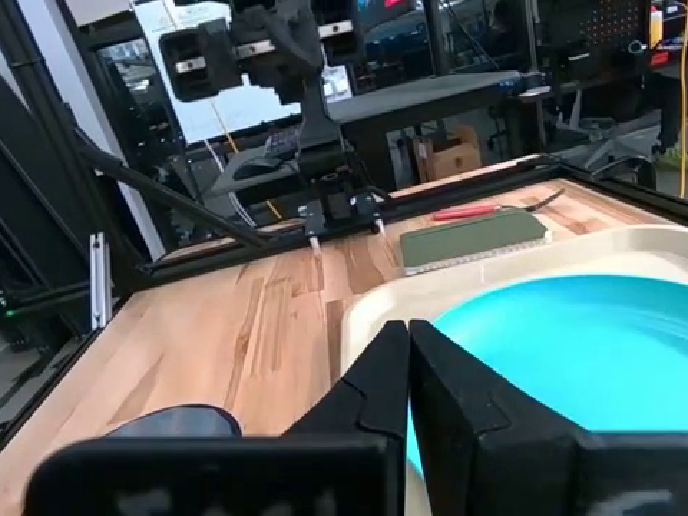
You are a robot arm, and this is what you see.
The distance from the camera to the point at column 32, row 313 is 77.1 centimetres.
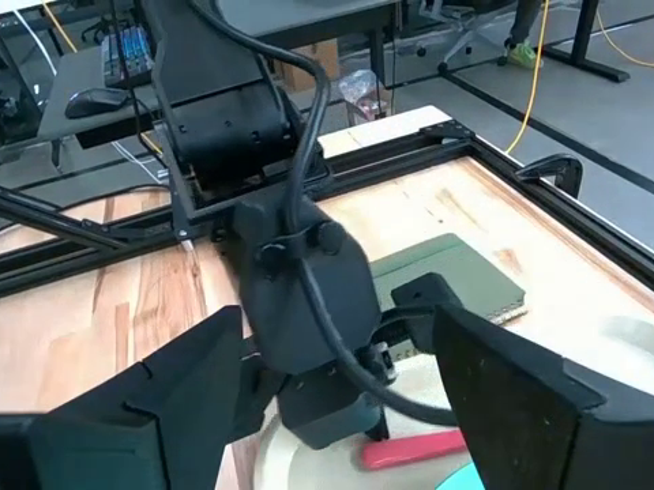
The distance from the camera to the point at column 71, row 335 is 46.5 centimetres.
